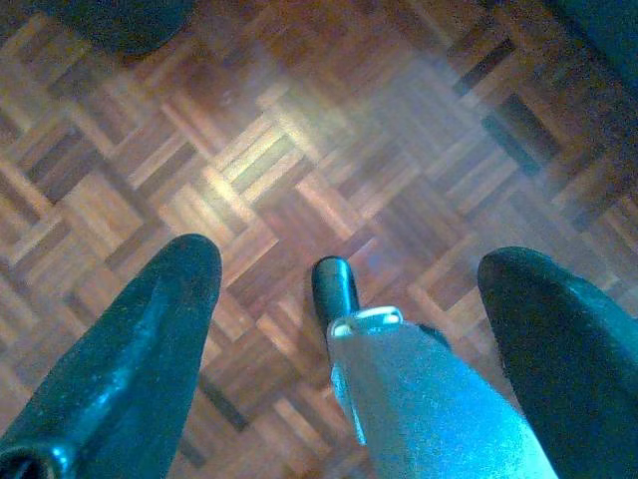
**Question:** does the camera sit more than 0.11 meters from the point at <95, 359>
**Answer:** No

